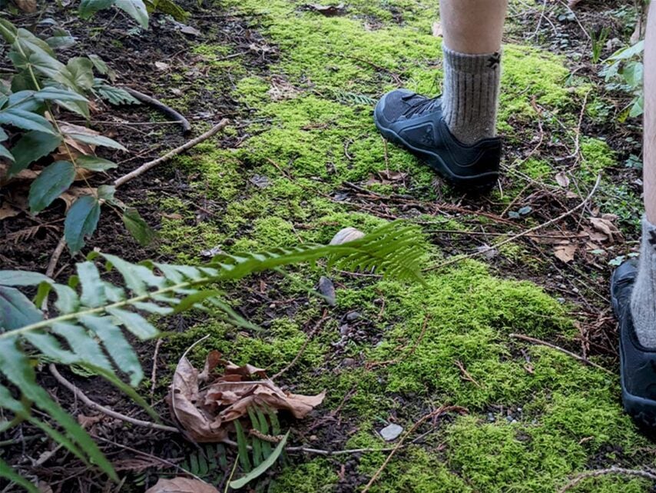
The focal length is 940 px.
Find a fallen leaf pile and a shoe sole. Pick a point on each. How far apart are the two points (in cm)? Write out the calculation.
Fallen leaf pile: at (227, 396), depth ≈ 90.6 cm
Shoe sole: at (652, 407), depth ≈ 93.8 cm
Offset across the image ≈ 42.0 cm
Depth offset = 93.8 − 90.6 = 3.2 cm
Straight-line distance = √(offset across the image² + depth offset²) = √(42.0² + 3.2²) = 42.1 cm
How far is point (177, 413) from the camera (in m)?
0.89
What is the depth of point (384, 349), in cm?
101.4
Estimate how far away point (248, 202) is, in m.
1.21
